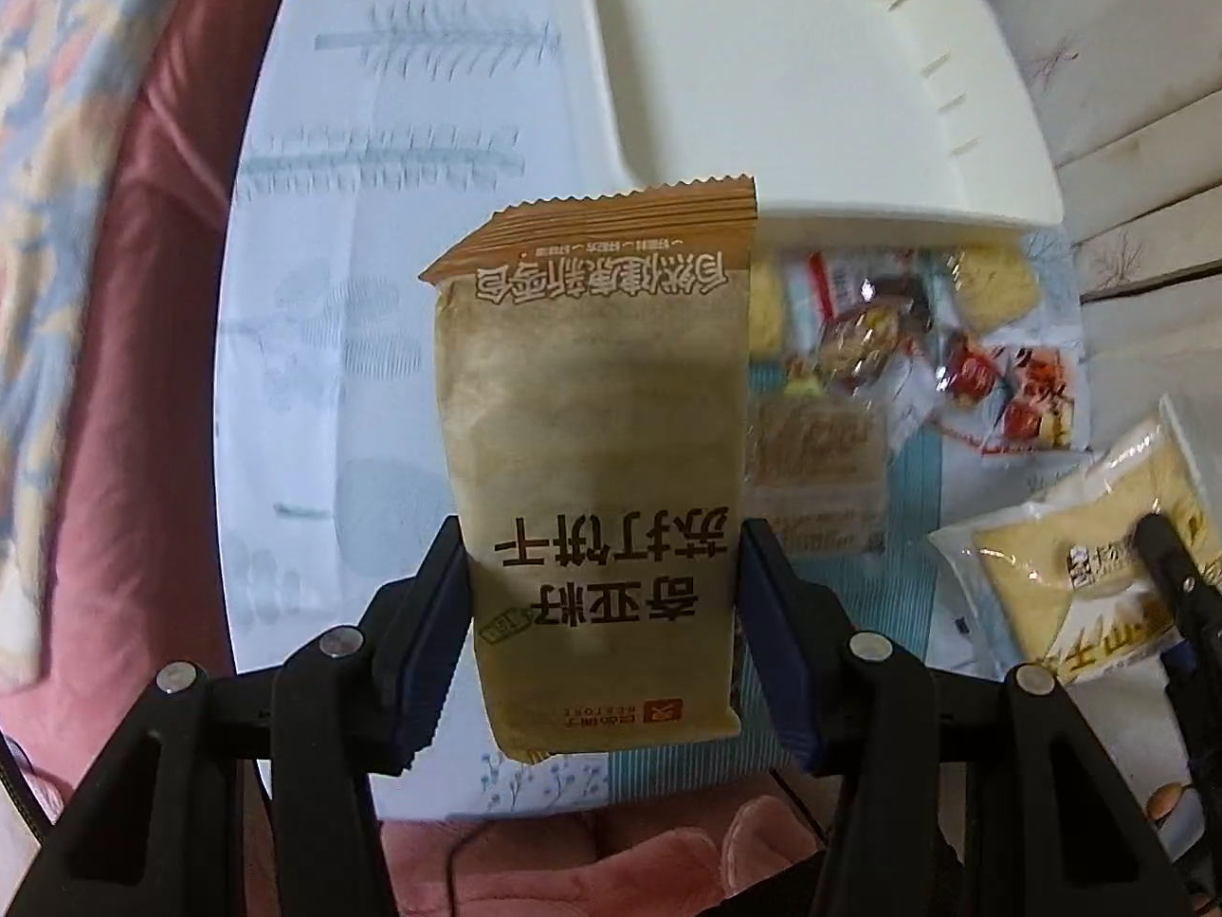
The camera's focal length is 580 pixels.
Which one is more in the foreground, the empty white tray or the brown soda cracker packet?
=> the brown soda cracker packet
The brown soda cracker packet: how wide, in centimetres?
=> around 5.3 cm
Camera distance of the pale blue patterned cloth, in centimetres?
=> around 27.8 cm
